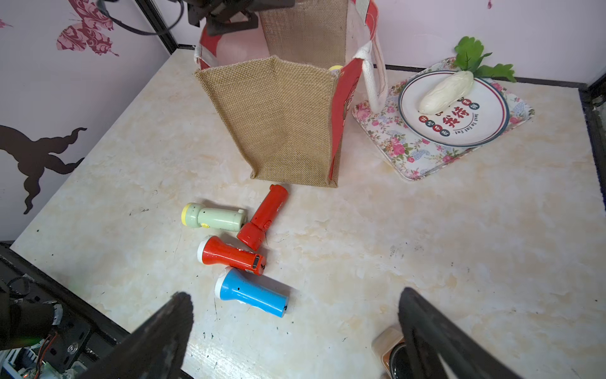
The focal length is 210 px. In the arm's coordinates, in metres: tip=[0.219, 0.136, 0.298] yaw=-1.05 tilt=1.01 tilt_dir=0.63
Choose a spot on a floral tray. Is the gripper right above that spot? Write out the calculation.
Floral tray: pixel (417, 157)
Where the gripper would land: (326, 314)
Offset right in the image: about 0.203 m
Offset up in the image: about 0.259 m
Image right, in the arm's axes = (cos(yaw), sin(yaw)) = (cos(-1.05), sin(-1.05)) = (0.498, -0.867)
Image up, in the arm's axes = (-sin(yaw), cos(yaw)) = (0.867, 0.498)
Move = offset right * image right + offset up * image up = 0.203 * (0.498, -0.867) + 0.259 * (0.867, 0.498) = (0.326, -0.047) m
Target = tip + move = (0.219, 0.136) + (0.326, -0.047) = (0.545, 0.089) m
Distance to move = sqrt(0.326^2 + (-0.047)^2) = 0.329 m
Lined up (within 0.02 m)? 0.329 >= 0.02, so no
